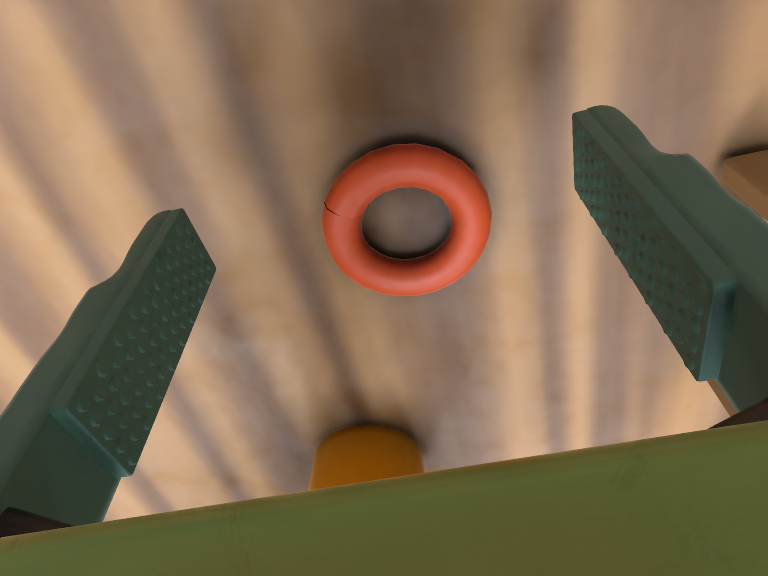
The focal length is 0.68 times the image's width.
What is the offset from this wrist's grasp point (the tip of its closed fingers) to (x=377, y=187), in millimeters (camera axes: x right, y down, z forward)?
(-1, -12, 48)

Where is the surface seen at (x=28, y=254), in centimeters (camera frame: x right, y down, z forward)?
(-15.2, -1.4, 22.5)

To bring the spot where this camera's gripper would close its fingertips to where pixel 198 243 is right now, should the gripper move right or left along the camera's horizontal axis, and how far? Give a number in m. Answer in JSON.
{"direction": "left", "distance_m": 0.050}

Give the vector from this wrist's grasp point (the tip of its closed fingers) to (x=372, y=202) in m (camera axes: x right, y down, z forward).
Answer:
(-0.003, -0.010, 0.068)

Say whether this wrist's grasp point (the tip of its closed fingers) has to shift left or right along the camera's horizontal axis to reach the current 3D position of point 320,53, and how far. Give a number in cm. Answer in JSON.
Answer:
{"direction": "left", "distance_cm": 1.9}

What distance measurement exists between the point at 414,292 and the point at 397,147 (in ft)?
0.204

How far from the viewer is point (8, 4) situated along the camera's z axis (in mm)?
167

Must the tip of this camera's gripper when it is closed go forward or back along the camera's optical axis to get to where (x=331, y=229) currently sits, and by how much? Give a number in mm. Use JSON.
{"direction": "forward", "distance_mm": 59}

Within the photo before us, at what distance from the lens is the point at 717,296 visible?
7.7 cm

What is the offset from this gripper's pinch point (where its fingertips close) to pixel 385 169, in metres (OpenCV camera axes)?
(0.002, -0.018, 0.044)

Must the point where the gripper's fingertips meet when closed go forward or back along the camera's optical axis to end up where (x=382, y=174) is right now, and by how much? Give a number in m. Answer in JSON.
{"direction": "forward", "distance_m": 0.044}

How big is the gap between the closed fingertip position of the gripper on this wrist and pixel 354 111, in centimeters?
6.0

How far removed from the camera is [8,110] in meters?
0.188

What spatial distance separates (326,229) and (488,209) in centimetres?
6.3

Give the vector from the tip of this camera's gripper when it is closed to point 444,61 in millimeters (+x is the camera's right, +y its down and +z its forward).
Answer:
(22, -52, 35)

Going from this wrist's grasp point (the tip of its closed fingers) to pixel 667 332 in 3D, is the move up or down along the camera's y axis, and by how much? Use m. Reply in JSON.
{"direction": "down", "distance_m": 0.032}

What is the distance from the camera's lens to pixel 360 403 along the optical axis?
288mm

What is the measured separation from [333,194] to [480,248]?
0.062 metres

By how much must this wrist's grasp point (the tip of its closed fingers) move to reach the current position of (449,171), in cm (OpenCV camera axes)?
(2.5, -1.7, 4.5)

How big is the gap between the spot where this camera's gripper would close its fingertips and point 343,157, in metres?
0.063
